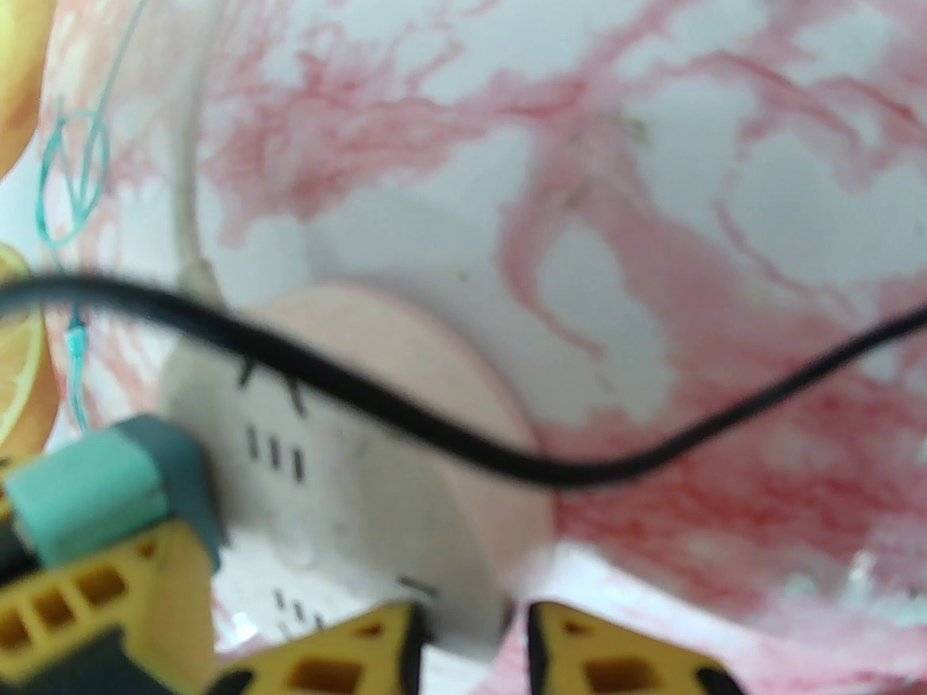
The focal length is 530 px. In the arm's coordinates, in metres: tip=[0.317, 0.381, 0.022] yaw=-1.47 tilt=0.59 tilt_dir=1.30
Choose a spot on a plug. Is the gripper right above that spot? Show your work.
Plug: pixel (86, 484)
Spot straight below the gripper: (488, 630)
Error right in the image: about -0.063 m
Error up in the image: about 0.030 m
Image right, in the arm's axes = (cos(yaw), sin(yaw)) = (cos(-1.47), sin(-1.47)) = (0.101, -0.995)
Image up, in the arm's axes = (-sin(yaw), cos(yaw)) = (0.995, 0.101)
Move = error right * image right + error up * image up = -0.063 * (0.101, -0.995) + 0.030 * (0.995, 0.101) = (0.023, 0.066) m
New position = tip + move = (0.317, 0.381) + (0.023, 0.066) = (0.340, 0.447) m
Distance to move = sqrt(0.023^2 + 0.066^2) = 0.070 m
Lined up (within 0.02 m)? 0.070 >= 0.02, so no
